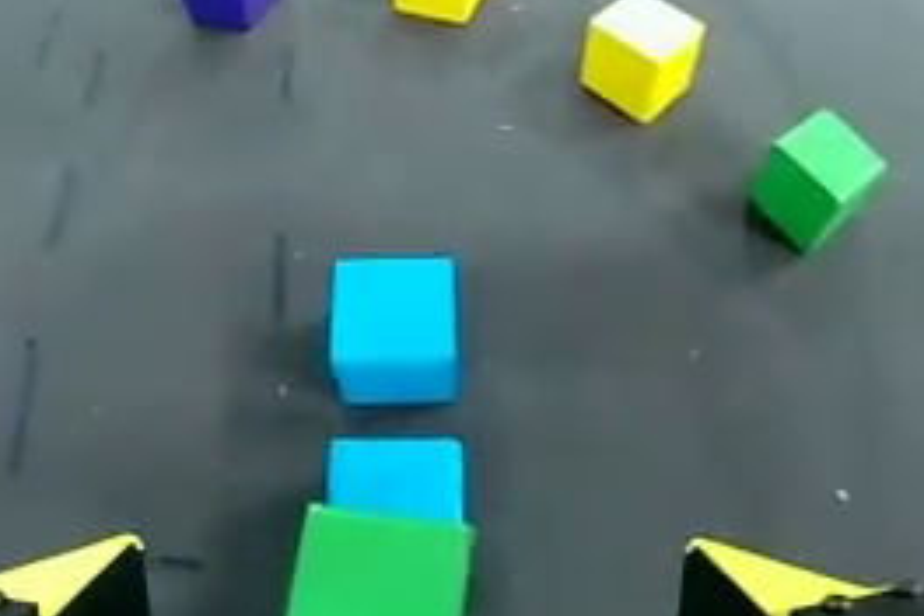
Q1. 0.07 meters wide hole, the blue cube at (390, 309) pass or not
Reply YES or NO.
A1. YES

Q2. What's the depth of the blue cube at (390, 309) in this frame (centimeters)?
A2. 18.5 centimeters

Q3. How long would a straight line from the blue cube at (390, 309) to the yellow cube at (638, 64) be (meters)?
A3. 0.124 meters

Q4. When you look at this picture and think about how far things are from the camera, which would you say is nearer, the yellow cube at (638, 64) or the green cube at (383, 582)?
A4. The green cube

